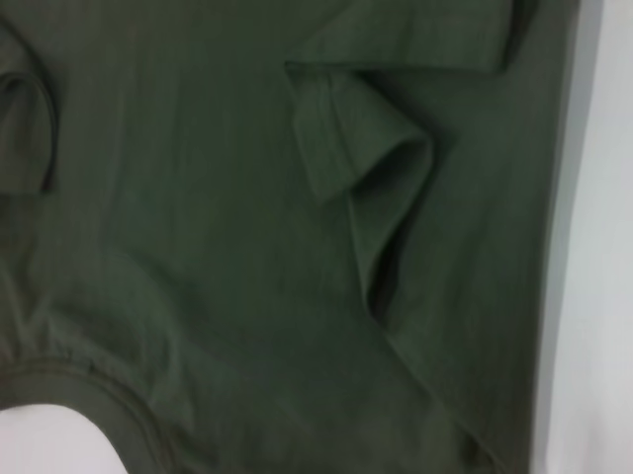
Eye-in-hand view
the spot at pixel x=282, y=200 depth (from camera) = 29 centimeters
the spot at pixel x=499, y=298 depth (from camera) = 23 centimeters
the spot at pixel x=488, y=95 → the spot at pixel x=309, y=41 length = 10 centimeters
lens-to-spot at pixel x=248, y=224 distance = 30 centimeters
camera distance the spot at pixel x=309, y=41 minus the spot at pixel x=488, y=95 = 5 centimeters
the spot at pixel x=393, y=335 distance from lens = 25 centimeters
the spot at pixel x=445, y=410 depth value = 24 centimeters
straight-line distance the spot at pixel x=445, y=410 to the spot at pixel x=393, y=335 = 4 centimeters
